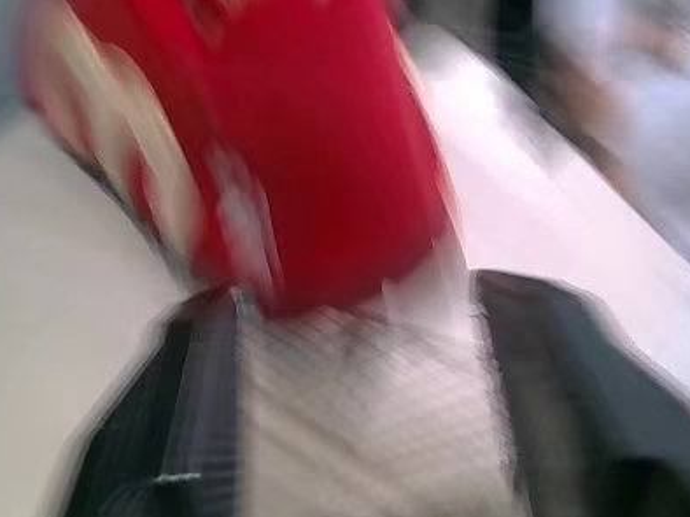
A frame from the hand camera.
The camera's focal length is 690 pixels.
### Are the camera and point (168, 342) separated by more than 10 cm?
no

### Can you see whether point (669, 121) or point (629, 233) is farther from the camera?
point (669, 121)

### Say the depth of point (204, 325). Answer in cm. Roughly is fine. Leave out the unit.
9

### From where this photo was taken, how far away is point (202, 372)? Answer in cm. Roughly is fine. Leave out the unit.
8

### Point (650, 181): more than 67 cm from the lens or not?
yes

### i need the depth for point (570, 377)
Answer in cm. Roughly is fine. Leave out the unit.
8

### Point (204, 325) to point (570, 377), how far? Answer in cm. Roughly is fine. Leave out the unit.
5

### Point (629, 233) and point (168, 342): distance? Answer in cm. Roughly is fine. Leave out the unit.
77

